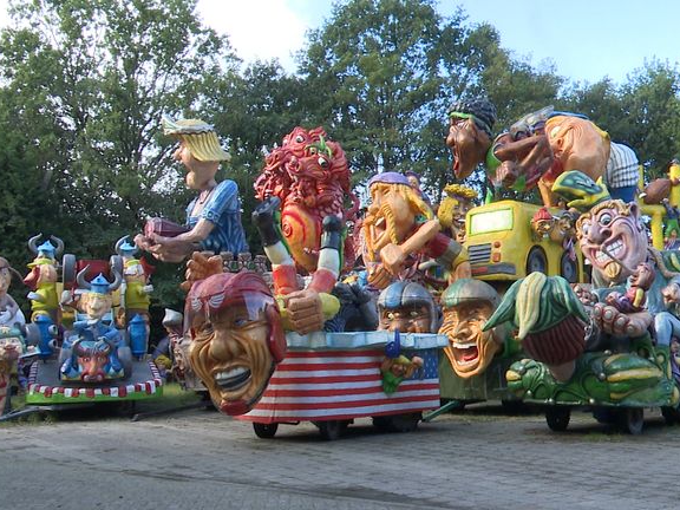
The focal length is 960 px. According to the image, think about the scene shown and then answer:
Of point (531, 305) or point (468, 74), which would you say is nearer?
point (531, 305)

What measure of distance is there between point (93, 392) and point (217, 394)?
561cm

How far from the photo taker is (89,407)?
15854 millimetres

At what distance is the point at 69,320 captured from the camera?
15.1 m

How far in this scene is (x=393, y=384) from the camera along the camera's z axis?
35.4 ft

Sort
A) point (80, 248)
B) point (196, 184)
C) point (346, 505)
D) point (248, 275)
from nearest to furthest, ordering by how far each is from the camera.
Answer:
point (346, 505)
point (248, 275)
point (196, 184)
point (80, 248)

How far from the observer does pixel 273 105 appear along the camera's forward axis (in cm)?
3100

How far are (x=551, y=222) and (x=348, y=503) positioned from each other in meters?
7.67

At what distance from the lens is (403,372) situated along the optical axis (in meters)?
10.8

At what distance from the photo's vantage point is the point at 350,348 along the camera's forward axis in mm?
10305

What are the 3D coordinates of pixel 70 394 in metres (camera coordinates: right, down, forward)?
(-3.88, 2.02, 13.92)

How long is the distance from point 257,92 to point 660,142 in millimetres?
13811

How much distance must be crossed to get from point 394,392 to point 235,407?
253cm

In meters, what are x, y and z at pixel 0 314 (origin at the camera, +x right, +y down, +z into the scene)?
(-5.13, 0.90, 14.64)

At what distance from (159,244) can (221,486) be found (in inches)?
130

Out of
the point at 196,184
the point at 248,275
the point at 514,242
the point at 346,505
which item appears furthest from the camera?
the point at 514,242

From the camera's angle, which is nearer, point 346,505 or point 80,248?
point 346,505

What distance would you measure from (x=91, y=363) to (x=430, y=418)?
498cm

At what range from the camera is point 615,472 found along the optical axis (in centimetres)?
765

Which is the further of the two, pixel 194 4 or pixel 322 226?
pixel 194 4

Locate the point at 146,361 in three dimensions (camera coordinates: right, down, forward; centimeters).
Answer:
(-303, 168, 1515)

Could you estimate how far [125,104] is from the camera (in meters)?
30.1

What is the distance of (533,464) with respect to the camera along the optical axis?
8264mm
